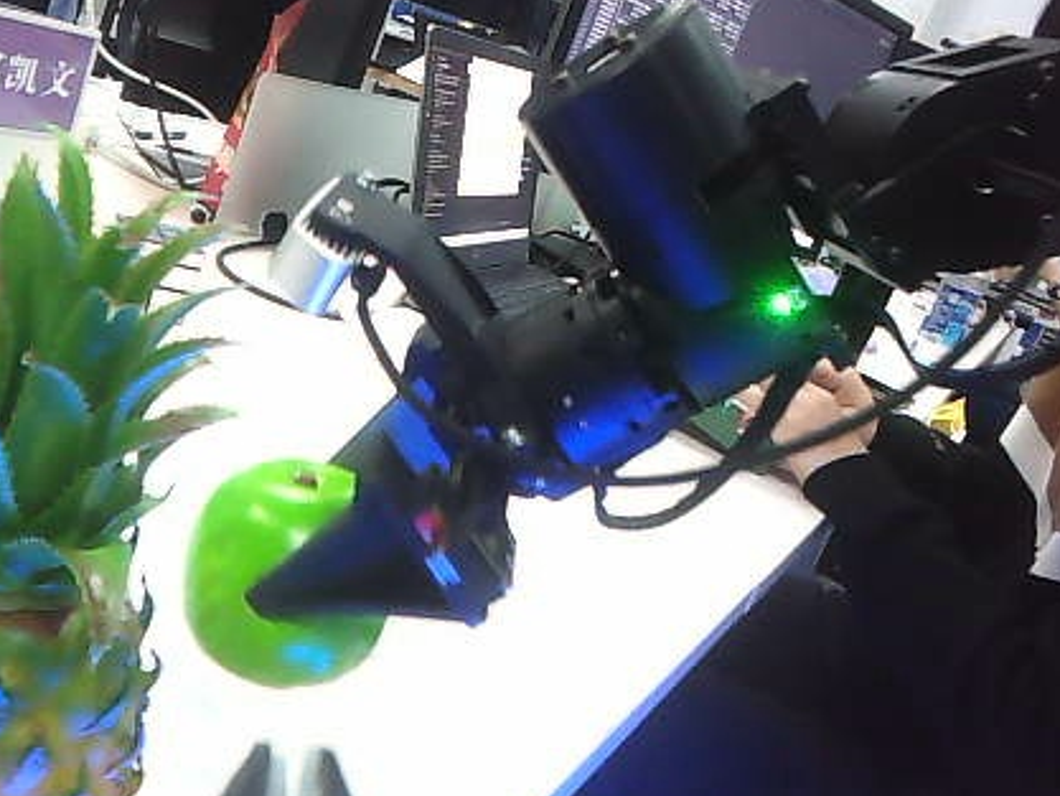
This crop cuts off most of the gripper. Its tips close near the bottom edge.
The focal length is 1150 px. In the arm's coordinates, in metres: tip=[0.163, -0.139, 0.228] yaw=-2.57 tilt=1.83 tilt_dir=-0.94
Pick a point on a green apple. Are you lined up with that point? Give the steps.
Green apple: at (230, 581)
Going straight down, the gripper lands: below the picture
Offset right in the picture ~ -0.016 m
Offset up in the picture ~ 0.259 m
Picture right, in the arm's axes = (cos(yaw), sin(yaw)) = (cos(-2.57), sin(-2.57)) = (-0.841, -0.541)
Picture up, in the arm's axes = (-sin(yaw), cos(yaw)) = (0.541, -0.841)
Move = offset right * picture right + offset up * picture up = -0.016 * (-0.841, -0.541) + 0.259 * (0.541, -0.841) = (0.154, -0.209) m
Goal = tip + move = (0.163, -0.139) + (0.154, -0.209) = (0.317, -0.348) m
Distance to move = sqrt(0.154**2 + (-0.209)**2) = 0.260 m
Lined up (within 0.02 m)? 0.260 >= 0.02, so no
